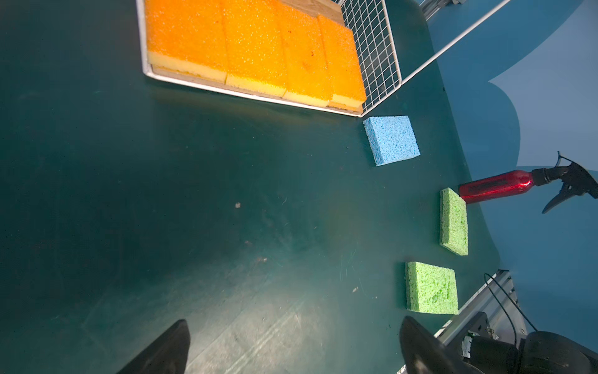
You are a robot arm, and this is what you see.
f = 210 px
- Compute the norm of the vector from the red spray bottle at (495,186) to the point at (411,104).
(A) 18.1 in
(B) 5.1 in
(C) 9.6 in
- C
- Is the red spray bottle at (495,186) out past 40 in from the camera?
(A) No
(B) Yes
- A
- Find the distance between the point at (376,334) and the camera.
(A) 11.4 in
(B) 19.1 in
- A
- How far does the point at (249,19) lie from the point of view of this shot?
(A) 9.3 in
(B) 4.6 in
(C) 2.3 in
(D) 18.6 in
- A
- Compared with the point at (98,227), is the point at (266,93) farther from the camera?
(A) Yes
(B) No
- A
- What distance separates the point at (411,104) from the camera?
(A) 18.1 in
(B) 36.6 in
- A
